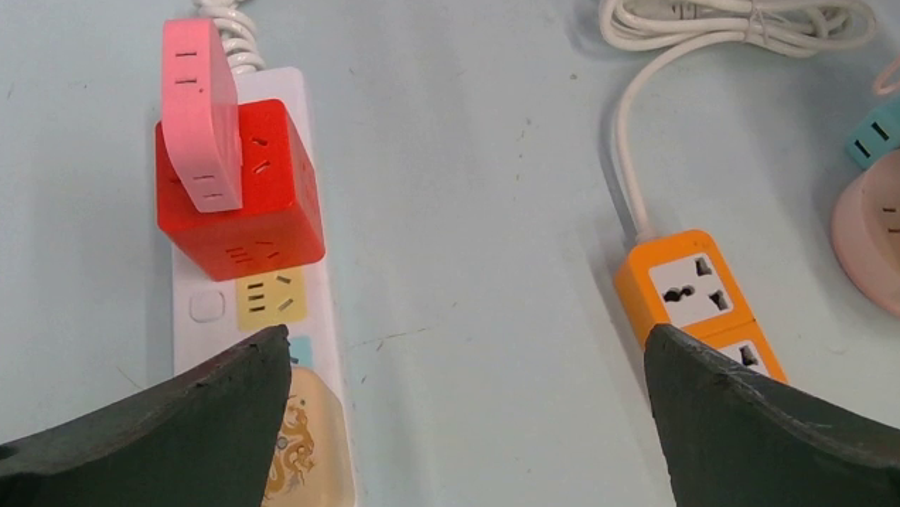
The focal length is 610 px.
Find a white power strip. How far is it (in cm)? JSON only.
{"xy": [207, 332], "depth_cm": 29.6}
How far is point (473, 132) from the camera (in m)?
0.379
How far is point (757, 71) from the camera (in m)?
0.400
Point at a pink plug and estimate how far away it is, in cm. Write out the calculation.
Location: (200, 123)
Edges: (191, 20), (208, 211)
Apparent size = sqrt((208 - 191)**2 + (211 - 20)**2) = 192 px
Real size ~ 7.1 cm
Depth = focal length * real size / apparent size = 610 * 7.1 / 192 = 22.6 cm
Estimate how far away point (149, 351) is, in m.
0.323
